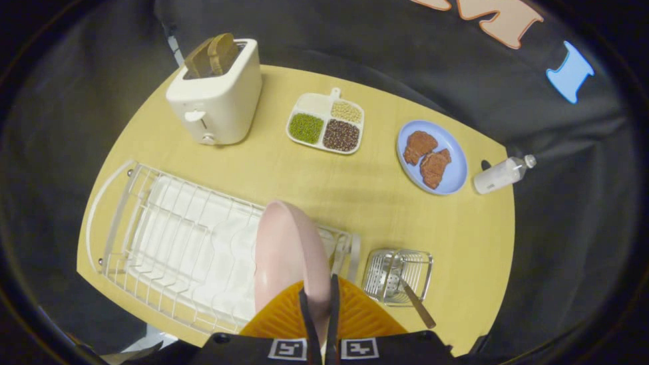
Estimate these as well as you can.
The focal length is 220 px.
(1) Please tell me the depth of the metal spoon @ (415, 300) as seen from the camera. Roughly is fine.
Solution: 24 cm
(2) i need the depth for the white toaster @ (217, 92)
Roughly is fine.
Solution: 27 cm
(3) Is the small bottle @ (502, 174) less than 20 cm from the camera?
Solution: nope
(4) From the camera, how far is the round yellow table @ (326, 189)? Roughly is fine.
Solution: 41 cm
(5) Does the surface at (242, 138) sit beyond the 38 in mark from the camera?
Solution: nope
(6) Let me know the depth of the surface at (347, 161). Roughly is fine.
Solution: 44 cm
